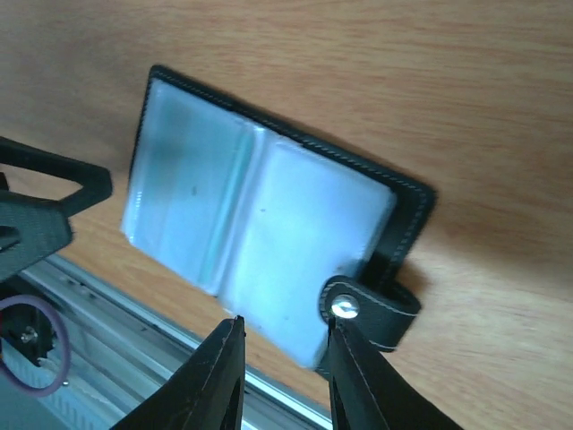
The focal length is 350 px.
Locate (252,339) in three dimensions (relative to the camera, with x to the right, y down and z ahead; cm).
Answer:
(-1.8, 7.0, 19.3)

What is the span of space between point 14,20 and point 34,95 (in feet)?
0.17

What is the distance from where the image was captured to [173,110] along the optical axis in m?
0.18

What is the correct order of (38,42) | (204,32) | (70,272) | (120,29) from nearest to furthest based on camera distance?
(204,32) → (120,29) → (38,42) → (70,272)

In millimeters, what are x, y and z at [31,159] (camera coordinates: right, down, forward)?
(-129, -27, 178)

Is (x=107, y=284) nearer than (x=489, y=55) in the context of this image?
No

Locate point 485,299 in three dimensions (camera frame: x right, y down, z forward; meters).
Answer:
(0.076, 0.033, 0.131)

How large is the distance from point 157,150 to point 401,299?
0.456 ft

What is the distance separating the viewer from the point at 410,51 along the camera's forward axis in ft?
0.42

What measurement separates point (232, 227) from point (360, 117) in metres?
0.08

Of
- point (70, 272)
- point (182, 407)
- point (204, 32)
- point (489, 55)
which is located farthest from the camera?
point (70, 272)

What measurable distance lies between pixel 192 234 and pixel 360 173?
0.09m

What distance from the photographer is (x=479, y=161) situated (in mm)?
123

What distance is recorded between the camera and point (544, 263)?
0.12m

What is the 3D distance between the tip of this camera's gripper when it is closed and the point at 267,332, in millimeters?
84

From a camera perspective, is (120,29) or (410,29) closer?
(410,29)

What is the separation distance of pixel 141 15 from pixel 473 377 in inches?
9.17

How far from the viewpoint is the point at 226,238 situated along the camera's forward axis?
0.577ft

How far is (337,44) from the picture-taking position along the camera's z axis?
0.14 m

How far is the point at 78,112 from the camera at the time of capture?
22.8cm

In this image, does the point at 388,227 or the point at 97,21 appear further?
the point at 97,21

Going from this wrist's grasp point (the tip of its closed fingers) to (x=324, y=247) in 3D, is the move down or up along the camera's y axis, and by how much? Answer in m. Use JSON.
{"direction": "up", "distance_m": 0.019}

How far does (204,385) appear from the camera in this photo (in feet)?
0.20

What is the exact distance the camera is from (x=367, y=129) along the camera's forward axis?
140 mm

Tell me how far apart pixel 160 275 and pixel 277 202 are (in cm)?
10.7

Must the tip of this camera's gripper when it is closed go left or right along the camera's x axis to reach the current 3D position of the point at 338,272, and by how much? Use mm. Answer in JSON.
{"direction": "right", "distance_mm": 22}

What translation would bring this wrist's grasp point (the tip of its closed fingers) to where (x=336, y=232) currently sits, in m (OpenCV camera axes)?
(0.021, -0.026, 0.049)
